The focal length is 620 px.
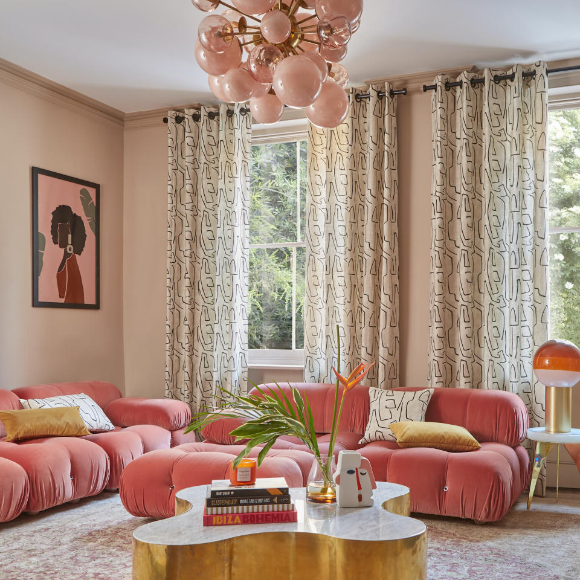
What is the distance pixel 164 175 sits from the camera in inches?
226

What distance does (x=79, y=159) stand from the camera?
5320 millimetres

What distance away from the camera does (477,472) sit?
11.3ft

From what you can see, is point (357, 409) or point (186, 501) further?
point (357, 409)

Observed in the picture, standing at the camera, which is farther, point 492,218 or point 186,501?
point 492,218

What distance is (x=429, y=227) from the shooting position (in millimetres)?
4789

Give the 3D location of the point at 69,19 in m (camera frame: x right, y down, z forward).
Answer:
(-1.39, -1.71, 3.93)

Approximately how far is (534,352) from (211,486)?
2.83 metres

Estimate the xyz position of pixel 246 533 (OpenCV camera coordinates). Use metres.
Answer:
(-0.14, 0.81, 2.06)

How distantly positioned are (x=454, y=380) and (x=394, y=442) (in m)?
0.82

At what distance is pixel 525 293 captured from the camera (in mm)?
4367

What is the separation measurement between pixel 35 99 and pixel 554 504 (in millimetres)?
4789

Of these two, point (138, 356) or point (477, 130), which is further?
point (138, 356)

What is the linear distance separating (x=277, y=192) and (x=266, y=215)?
222 millimetres

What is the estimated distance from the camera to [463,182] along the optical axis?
4551 millimetres

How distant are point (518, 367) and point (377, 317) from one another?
3.50ft

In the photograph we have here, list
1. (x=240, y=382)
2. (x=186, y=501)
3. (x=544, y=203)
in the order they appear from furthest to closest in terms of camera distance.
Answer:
(x=240, y=382) → (x=544, y=203) → (x=186, y=501)

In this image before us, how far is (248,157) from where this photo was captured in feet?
17.3

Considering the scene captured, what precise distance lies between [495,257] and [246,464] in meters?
2.82

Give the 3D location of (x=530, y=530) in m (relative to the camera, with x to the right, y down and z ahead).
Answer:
(1.33, 1.33, 3.44)

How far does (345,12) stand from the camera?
243cm

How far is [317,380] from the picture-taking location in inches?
194

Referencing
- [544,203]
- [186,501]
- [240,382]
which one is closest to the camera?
[186,501]
